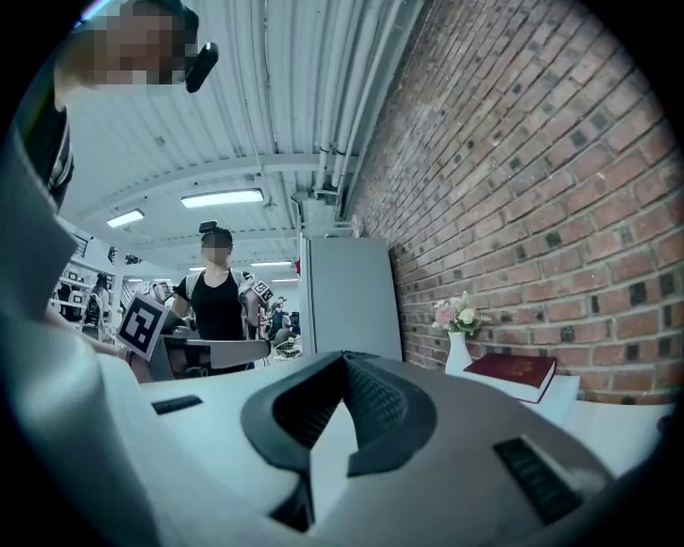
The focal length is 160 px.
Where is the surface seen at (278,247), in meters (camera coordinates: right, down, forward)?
(-1.697, -0.576, 4.242)

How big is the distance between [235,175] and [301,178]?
3.241 feet

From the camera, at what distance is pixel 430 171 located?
2.137 ft

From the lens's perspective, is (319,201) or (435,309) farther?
(319,201)

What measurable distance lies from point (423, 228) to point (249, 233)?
12.525 ft

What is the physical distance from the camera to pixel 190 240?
2.986 meters

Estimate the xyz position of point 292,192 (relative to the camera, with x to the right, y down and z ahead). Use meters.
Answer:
(-0.802, -1.267, 2.498)

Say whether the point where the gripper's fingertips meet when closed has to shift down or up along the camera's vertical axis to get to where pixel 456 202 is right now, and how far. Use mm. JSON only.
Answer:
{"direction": "up", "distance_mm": 317}

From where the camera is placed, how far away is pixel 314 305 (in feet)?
2.818

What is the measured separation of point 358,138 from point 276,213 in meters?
2.116

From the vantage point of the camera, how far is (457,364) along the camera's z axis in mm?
408

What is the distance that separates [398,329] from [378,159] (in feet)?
4.304

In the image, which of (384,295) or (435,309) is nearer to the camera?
(435,309)

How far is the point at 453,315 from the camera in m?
0.432

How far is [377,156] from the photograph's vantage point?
1191mm

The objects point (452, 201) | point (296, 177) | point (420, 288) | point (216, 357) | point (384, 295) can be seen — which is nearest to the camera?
point (216, 357)

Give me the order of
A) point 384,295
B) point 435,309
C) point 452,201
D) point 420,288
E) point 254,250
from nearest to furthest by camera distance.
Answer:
point 452,201 → point 435,309 → point 420,288 → point 384,295 → point 254,250

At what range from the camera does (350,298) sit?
0.899 metres

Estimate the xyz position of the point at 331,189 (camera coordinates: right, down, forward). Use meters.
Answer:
(-0.112, -1.062, 2.043)

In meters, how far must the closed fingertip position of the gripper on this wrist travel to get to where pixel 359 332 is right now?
0.820

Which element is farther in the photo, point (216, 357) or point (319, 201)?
point (319, 201)

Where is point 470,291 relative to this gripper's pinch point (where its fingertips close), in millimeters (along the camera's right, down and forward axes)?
(494, 33, 395)

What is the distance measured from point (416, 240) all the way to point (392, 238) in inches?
10.69

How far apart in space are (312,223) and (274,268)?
2.449 meters

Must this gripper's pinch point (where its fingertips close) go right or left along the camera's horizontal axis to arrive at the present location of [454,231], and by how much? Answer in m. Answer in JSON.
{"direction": "right", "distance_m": 0.473}

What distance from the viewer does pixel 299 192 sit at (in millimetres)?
2377

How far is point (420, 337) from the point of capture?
0.800m
